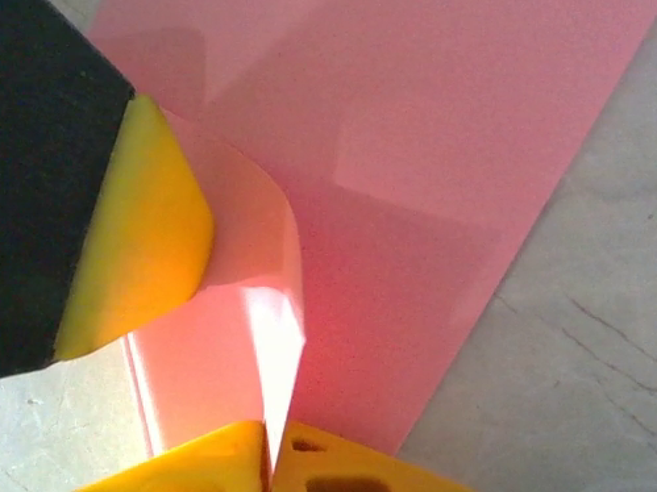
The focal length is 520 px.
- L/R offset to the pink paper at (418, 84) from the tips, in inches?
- Right: 1.0 inches.
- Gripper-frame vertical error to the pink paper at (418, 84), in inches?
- Up: 2.4 inches.
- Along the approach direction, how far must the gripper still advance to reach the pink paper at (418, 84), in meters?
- Approximately 0.022 meters.
